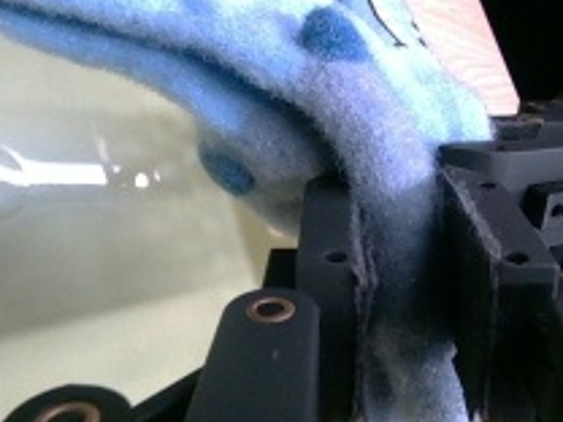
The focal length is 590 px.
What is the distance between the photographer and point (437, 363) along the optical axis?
0.085m

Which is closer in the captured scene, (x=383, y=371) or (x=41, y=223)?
(x=383, y=371)

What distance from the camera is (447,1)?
0.576 meters

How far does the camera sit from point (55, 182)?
200 mm

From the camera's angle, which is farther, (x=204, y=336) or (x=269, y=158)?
(x=204, y=336)

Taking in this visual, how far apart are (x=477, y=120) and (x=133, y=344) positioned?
0.446 feet

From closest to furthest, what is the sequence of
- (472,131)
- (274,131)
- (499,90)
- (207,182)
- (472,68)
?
(274,131), (472,131), (207,182), (472,68), (499,90)

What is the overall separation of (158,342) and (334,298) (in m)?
0.153

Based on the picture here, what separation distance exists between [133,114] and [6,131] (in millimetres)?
50

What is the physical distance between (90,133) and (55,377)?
3.25 inches

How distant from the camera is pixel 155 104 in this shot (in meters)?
0.241

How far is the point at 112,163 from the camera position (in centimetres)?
21.8

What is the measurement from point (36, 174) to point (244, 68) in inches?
4.98

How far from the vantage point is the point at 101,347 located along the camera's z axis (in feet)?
0.643

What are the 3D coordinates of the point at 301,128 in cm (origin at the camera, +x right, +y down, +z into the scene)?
(0.3, -1.3, 9.4)

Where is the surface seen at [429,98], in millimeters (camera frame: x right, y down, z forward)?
(28, -21, 108)

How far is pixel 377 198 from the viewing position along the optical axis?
0.284 ft

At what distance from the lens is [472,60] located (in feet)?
1.885

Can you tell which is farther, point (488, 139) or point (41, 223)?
point (41, 223)

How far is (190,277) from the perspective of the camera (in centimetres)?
22.8

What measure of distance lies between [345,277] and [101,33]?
5.7 cm

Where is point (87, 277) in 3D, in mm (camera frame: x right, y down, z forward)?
(-62, 21, 199)

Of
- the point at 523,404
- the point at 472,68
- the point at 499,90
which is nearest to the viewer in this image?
the point at 523,404
